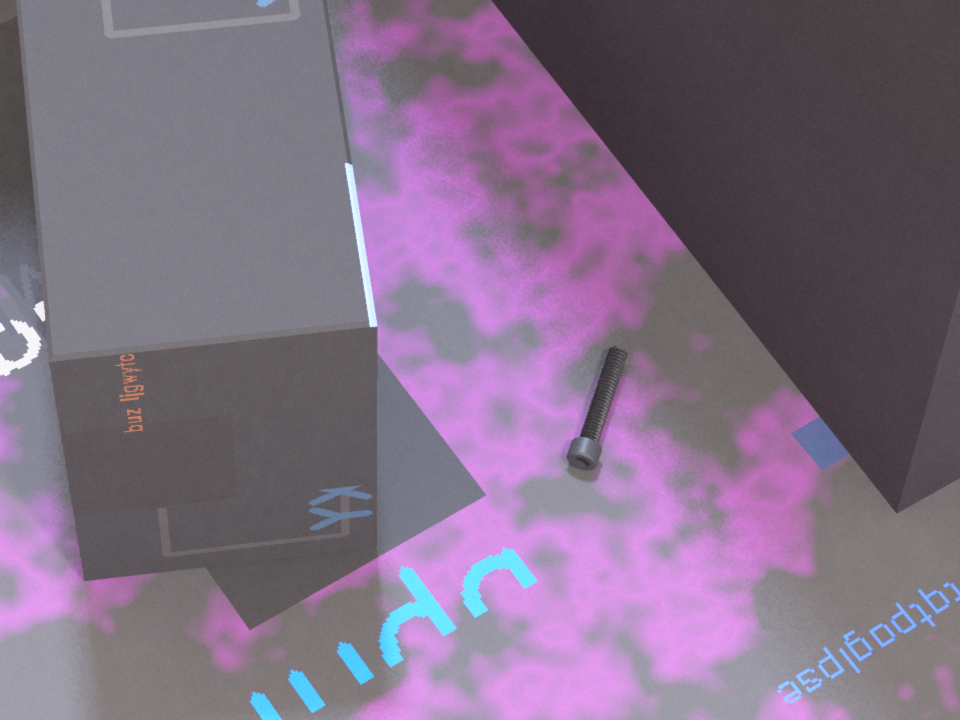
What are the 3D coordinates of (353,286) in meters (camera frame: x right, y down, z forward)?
(-0.022, -0.013, 0.551)

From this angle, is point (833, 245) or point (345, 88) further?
point (345, 88)

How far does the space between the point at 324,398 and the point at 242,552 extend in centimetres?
5.5

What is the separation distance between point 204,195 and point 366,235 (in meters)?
0.096

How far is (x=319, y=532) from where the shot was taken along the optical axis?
0.606 metres

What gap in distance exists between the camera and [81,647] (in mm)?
602

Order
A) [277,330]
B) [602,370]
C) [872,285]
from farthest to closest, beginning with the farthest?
[602,370], [872,285], [277,330]

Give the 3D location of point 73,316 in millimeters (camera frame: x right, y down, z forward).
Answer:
(-69, -7, 547)

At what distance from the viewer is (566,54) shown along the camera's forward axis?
0.663 meters

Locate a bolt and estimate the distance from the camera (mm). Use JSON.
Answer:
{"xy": [597, 412], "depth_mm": 627}

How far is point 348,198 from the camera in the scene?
22.09 inches

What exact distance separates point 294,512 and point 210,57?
0.086 metres

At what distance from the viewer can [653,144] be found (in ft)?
2.115

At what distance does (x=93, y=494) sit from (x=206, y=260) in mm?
55

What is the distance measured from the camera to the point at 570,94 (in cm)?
67.1

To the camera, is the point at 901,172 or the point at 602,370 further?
the point at 602,370

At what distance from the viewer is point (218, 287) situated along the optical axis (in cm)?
55.0

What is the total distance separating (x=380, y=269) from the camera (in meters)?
0.649
